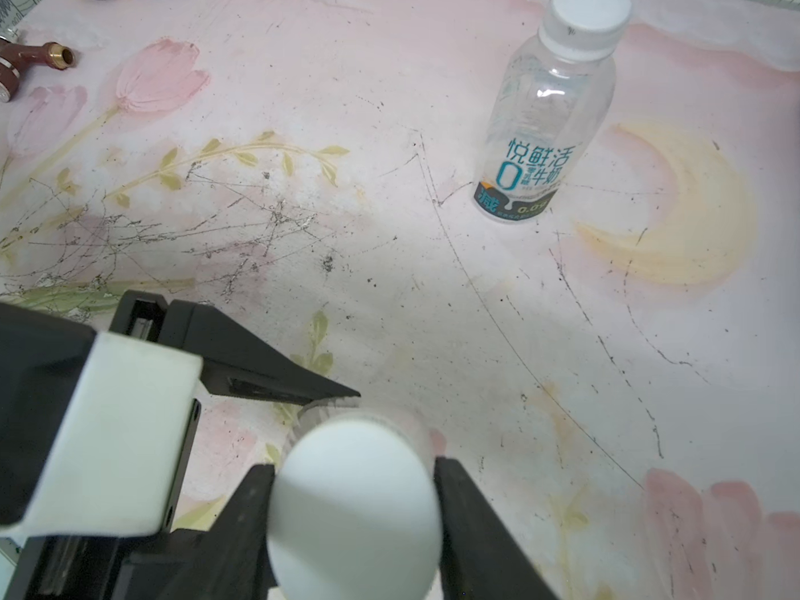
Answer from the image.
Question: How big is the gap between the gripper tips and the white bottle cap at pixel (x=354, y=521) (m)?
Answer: 0.010 m.

